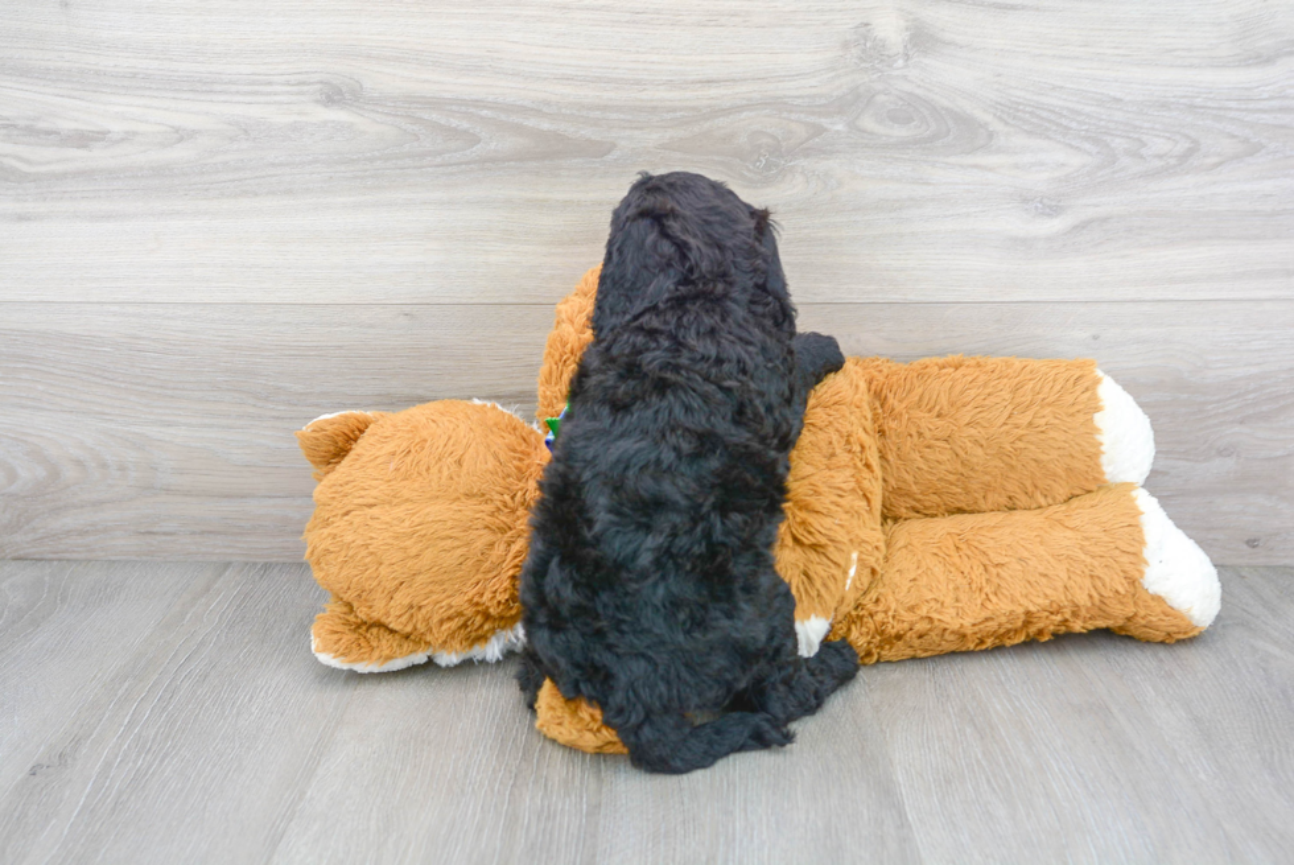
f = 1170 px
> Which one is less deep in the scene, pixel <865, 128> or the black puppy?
the black puppy
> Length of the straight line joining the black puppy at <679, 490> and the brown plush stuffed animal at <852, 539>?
13.6 cm
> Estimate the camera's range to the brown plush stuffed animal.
71.7 cm
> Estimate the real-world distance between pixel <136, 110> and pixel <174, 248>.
9.9 cm
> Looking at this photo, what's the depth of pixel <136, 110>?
82.9 cm
